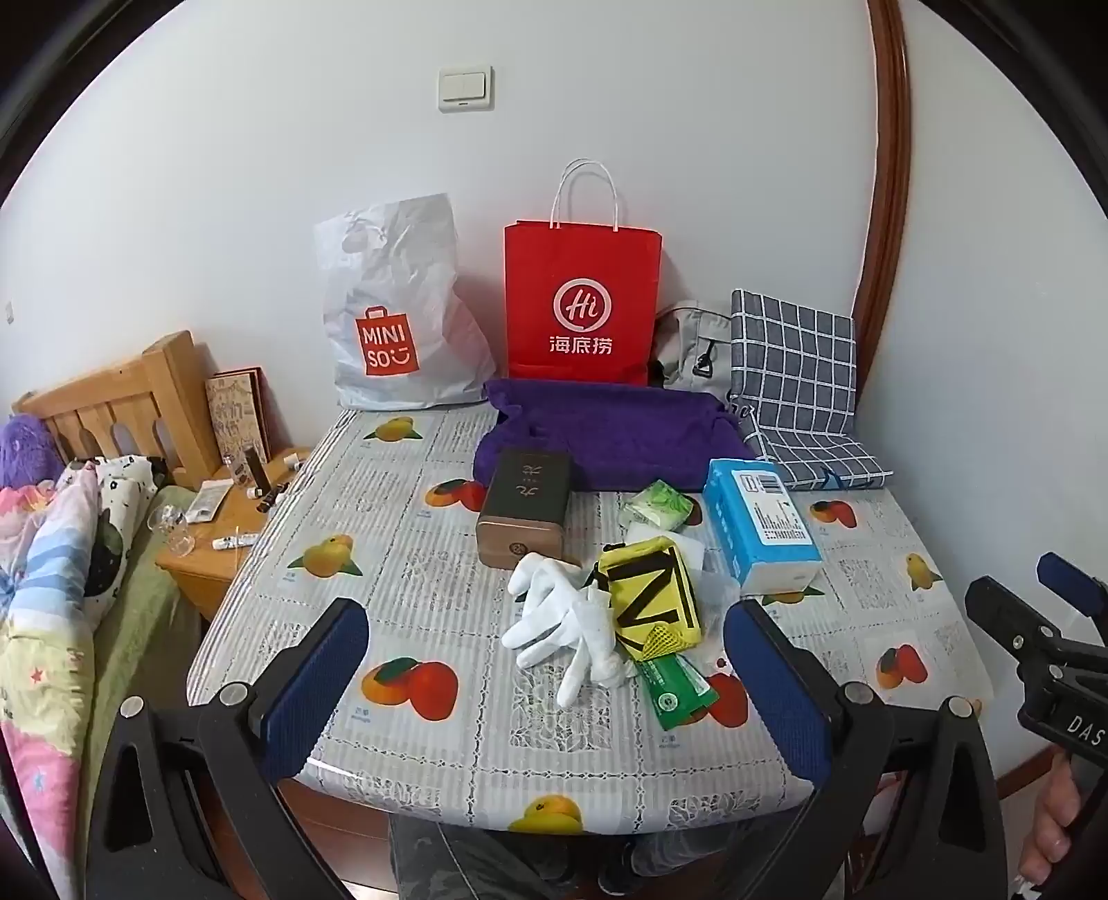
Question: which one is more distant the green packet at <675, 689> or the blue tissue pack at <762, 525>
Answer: blue tissue pack

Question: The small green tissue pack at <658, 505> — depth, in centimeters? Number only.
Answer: 46.7

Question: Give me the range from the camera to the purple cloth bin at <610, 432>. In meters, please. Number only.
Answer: 0.604

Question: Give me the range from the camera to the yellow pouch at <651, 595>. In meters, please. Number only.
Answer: 0.350

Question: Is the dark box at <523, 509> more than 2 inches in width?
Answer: yes

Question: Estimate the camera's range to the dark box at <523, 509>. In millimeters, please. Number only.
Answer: 393

